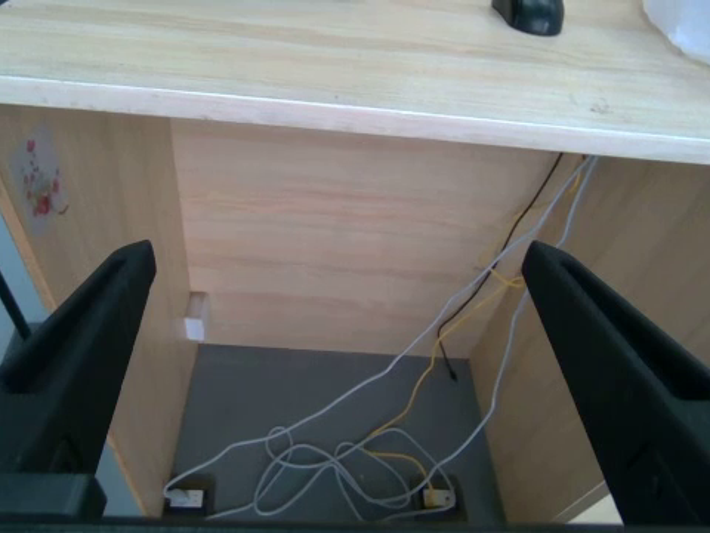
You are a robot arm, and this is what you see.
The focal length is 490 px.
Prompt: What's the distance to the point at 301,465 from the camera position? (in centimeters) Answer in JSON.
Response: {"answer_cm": 107.5}

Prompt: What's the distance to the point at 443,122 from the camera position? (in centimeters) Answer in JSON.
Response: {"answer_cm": 31.4}

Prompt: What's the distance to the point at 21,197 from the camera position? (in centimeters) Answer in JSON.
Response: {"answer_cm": 37.2}

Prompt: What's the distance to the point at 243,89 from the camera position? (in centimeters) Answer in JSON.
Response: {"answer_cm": 30.1}

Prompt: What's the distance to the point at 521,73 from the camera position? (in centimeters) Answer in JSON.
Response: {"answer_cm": 38.3}

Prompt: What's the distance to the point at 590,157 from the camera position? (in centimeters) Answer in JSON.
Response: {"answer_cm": 87.9}

